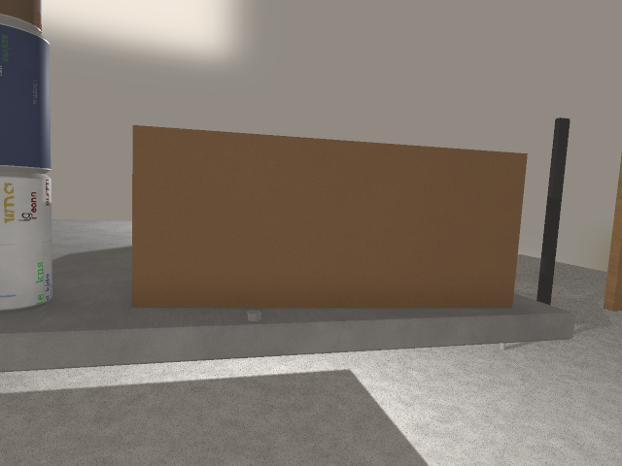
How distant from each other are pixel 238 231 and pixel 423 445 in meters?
1.140

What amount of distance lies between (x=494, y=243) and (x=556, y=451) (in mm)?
1167

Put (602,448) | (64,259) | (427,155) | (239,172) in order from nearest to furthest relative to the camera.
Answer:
(239,172) < (427,155) < (64,259) < (602,448)

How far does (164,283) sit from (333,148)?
210 mm

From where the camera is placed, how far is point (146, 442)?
46.58 inches

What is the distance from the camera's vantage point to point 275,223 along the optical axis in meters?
0.397

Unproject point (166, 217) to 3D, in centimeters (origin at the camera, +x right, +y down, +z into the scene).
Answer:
(-13.6, -1.4, 38.0)

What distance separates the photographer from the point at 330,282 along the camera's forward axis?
16.25 inches

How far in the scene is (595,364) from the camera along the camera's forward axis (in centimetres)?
193.7

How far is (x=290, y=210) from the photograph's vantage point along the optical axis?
0.398 metres

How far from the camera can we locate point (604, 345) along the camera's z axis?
2219 mm

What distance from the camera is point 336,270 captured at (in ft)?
1.353

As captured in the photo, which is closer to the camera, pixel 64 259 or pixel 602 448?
pixel 64 259

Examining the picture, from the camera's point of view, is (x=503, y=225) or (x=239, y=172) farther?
(x=503, y=225)

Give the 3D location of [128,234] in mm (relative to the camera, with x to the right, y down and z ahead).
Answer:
(-433, 3, 963)

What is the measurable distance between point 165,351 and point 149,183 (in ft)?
0.502

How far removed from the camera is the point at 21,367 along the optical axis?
0.307 m

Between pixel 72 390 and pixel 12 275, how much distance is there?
1.371 meters

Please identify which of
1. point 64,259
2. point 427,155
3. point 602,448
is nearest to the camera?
point 427,155

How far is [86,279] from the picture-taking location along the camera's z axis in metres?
0.490

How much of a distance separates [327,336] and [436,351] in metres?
1.810

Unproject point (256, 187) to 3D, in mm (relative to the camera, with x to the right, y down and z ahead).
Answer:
(-53, -44, 391)

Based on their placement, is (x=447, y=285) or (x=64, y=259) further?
(x=64, y=259)
